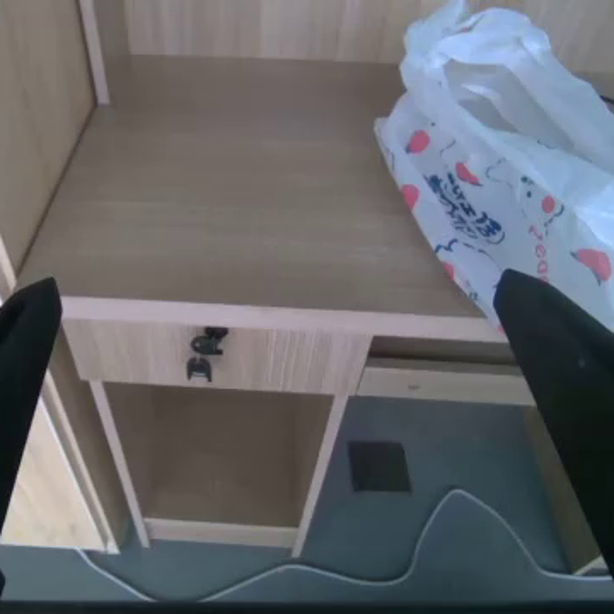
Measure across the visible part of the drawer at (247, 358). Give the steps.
Physical size ≈ 29.2 cm
Edge pixels: (72, 349), (362, 364)
Size in the image = √((362 − 72)² + (364 − 349)²) = 290 px
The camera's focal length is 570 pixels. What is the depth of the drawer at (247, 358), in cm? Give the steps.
Depth = focal length × physical size / size in the image = 570 × 29.2 / 290 = 57.4 cm
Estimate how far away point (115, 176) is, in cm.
60.8
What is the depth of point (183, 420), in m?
1.087
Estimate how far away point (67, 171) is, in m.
0.613
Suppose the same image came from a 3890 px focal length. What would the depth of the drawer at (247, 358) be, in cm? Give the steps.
Depth = focal length × physical size / size in the image = 3890 × 29.2 / 290 = 391.7 cm
